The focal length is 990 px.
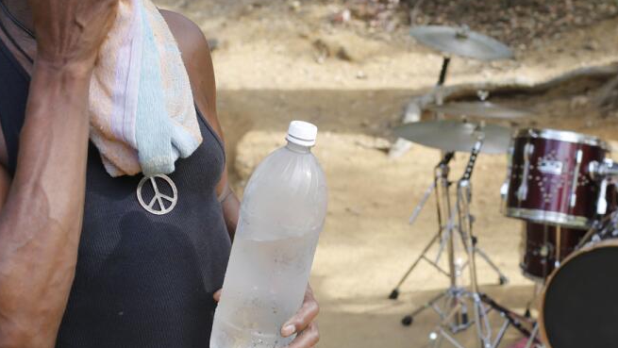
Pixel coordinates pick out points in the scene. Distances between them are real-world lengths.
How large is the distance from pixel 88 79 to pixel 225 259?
0.44m

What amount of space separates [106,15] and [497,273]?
5.28 metres

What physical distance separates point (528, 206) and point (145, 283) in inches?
136

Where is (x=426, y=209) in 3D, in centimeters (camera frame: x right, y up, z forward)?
(91, -28, 756)

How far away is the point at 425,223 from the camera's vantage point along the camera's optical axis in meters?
7.34

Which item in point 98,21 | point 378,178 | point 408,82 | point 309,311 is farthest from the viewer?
point 408,82

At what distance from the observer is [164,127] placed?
1.47 m

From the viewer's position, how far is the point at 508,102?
9025 millimetres

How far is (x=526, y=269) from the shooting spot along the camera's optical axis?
17.3 feet

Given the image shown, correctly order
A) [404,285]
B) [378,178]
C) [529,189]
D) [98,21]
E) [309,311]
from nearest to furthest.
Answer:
[98,21] → [309,311] → [529,189] → [404,285] → [378,178]

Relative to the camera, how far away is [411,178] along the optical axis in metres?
7.89

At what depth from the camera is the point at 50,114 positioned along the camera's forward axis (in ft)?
4.40

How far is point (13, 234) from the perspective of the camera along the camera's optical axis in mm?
1319

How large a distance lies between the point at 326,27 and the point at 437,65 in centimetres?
157

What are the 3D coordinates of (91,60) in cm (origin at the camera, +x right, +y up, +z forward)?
(-29, 15, 136)

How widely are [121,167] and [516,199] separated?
11.8ft

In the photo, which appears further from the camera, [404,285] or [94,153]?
[404,285]

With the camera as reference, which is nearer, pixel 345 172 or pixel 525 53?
pixel 345 172

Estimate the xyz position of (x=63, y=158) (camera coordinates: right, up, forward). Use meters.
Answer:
(-0.32, 0.02, 1.34)

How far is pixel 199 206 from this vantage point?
1.60 metres

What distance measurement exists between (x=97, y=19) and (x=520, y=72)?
28.8 feet

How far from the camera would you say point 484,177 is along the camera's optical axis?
7.78 m
